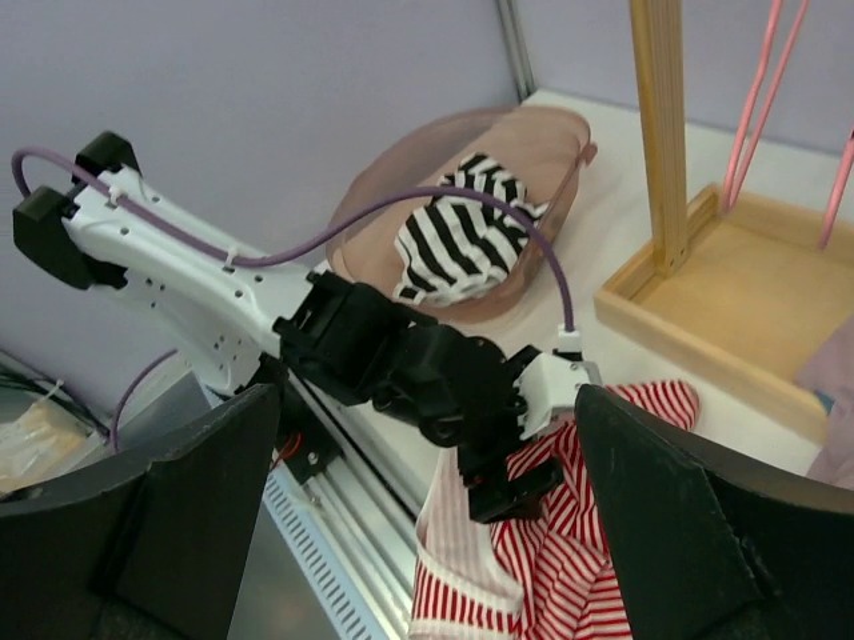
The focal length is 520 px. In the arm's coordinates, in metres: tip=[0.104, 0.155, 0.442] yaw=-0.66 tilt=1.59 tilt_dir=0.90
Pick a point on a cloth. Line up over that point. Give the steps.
Cloth: at (517, 579)
Spot straight below the gripper: below the image
Error right in the image ~ -0.057 m
Error up in the image ~ 0.057 m
Image right, in the arm's axes = (cos(yaw), sin(yaw)) = (cos(-0.66), sin(-0.66)) = (0.790, -0.613)
Image up, in the arm's axes = (-sin(yaw), cos(yaw)) = (0.613, 0.790)
Move = error right * image right + error up * image up = -0.057 * (0.790, -0.613) + 0.057 * (0.613, 0.790) = (-0.010, 0.080) m
Goal = tip + move = (0.104, 0.155) + (-0.010, 0.080) = (0.094, 0.235) m
Length of the move = sqrt((-0.010)**2 + 0.080**2) = 0.081 m
Lined up to begin with (within 0.02 m)? 0.081 >= 0.02, so no
